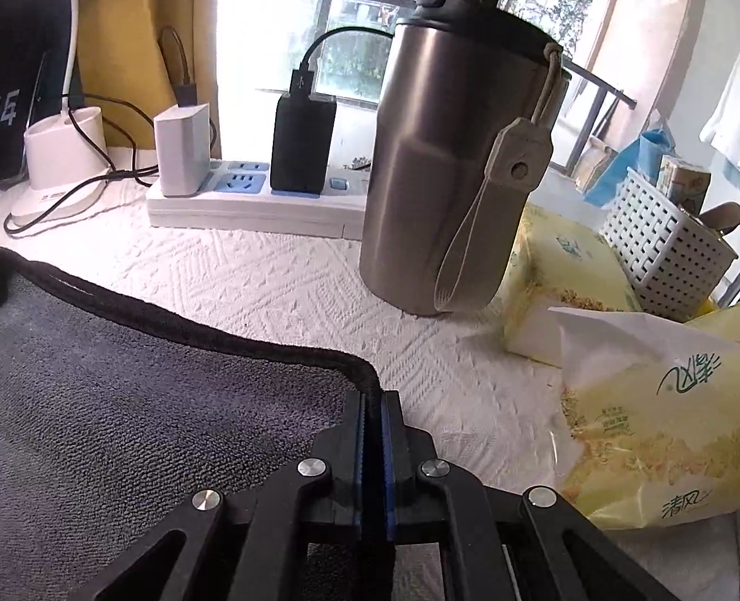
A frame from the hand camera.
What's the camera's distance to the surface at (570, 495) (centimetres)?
11 cm

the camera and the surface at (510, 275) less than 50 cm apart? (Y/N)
Y

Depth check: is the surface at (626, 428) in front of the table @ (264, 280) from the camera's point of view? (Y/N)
Y

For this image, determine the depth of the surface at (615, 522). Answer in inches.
4 in

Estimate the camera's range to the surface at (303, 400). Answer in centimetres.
13 cm

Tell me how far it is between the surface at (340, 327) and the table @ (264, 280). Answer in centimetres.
6 cm

